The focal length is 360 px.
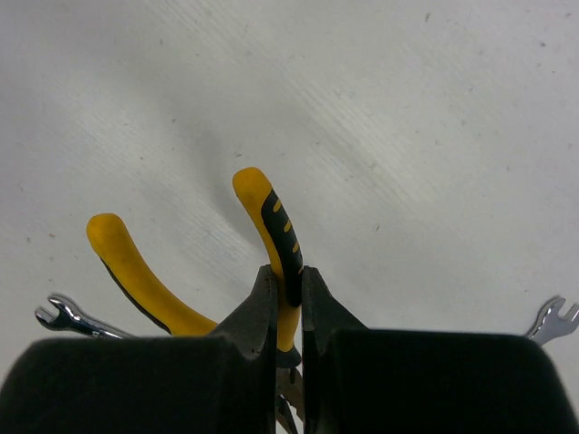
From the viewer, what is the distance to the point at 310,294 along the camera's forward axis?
0.107 meters

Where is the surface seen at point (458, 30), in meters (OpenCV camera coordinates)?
(0.099, -0.109, 0.207)

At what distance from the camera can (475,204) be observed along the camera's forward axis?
0.235 metres

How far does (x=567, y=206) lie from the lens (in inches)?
9.36

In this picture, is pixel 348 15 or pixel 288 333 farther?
pixel 348 15

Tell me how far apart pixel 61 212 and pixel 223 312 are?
122 millimetres

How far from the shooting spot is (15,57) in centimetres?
20.3

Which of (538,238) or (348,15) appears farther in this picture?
(538,238)

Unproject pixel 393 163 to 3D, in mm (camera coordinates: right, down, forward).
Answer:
(66, -34, 226)

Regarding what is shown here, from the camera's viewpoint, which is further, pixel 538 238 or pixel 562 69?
pixel 538 238

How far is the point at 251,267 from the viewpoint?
0.240m

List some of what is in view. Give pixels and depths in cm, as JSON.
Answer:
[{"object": "pliers", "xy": [267, 212], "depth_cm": 11.9}]

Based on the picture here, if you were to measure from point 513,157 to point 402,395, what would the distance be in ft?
0.803

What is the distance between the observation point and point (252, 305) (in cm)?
10.0

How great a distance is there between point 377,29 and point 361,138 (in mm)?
62

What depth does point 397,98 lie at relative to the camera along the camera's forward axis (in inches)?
8.49

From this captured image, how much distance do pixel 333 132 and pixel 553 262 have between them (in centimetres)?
18.2

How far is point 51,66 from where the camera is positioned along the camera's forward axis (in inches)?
8.05
